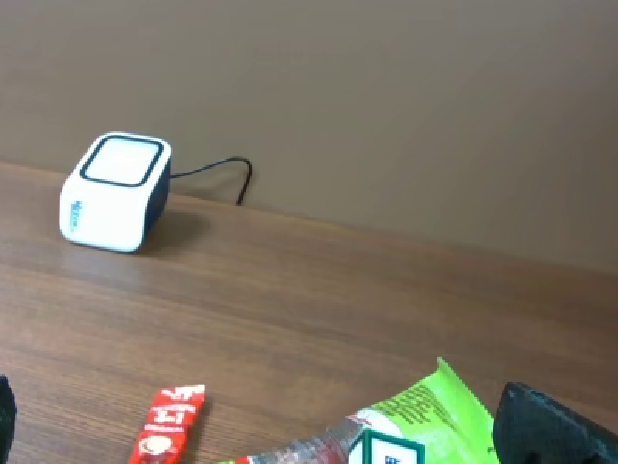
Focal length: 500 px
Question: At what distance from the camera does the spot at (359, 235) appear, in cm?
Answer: That's 61.1cm.

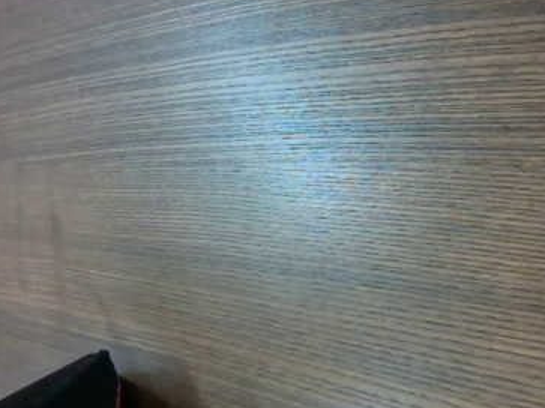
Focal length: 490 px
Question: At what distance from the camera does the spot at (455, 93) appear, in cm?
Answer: That's 16.6cm.

